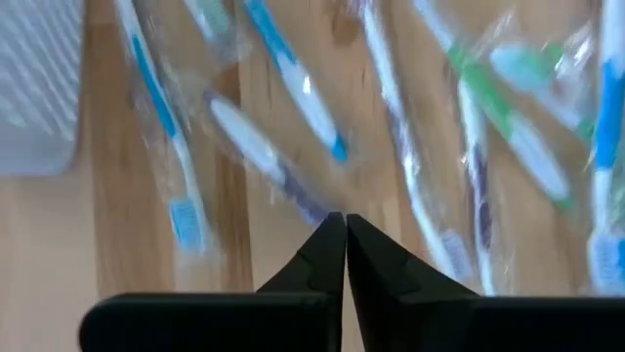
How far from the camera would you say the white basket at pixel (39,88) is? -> Roughly 147 millimetres.
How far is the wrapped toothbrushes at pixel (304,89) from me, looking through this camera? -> Roughly 184 millimetres.
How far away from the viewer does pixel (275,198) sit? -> Roughly 181 millimetres.
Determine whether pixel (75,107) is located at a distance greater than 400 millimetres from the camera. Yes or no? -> No.
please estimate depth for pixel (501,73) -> Roughly 171 millimetres.
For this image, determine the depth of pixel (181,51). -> Roughly 183 millimetres.
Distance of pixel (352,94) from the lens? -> Roughly 186 millimetres.
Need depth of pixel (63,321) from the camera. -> Roughly 172 millimetres.
